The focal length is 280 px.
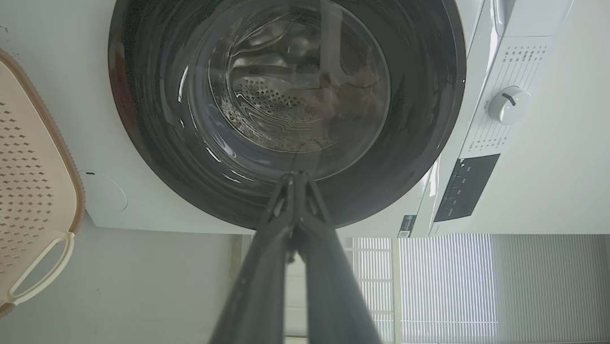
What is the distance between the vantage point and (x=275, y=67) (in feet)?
1.47

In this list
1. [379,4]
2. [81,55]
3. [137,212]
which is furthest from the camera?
[137,212]

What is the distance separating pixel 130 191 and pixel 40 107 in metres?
0.23

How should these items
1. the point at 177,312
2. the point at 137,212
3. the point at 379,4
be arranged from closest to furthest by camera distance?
the point at 379,4, the point at 137,212, the point at 177,312

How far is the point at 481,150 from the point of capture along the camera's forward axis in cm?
48.9

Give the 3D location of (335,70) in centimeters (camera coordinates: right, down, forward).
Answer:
(4.8, -16.0, 43.3)

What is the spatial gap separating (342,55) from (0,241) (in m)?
0.58

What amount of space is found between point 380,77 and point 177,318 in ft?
3.79

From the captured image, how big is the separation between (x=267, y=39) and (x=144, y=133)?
0.24 meters

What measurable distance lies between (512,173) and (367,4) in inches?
17.21

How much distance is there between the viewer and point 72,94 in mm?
427

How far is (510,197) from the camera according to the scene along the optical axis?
57.6cm

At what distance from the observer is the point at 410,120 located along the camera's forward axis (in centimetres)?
41.4

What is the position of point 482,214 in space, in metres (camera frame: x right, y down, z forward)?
(0.384, 0.093, 0.600)

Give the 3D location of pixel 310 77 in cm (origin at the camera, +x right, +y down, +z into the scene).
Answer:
(0.8, -15.5, 44.9)

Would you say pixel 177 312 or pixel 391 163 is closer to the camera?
pixel 391 163

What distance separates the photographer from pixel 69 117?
1.487ft

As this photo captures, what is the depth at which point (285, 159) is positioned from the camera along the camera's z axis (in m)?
0.54

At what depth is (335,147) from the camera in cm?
49.7

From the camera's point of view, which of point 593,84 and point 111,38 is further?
point 593,84

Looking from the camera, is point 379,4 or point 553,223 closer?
point 379,4

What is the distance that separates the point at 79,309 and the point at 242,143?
554mm

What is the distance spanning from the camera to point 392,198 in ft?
1.56
